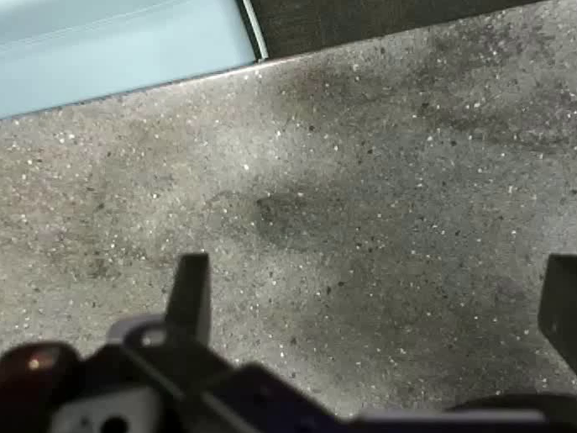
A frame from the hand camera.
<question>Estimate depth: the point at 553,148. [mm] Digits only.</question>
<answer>379</answer>
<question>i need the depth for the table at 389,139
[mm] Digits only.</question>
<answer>376</answer>
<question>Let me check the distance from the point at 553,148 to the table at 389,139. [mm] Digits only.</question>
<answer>99</answer>
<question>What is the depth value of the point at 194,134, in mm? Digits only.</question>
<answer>375</answer>
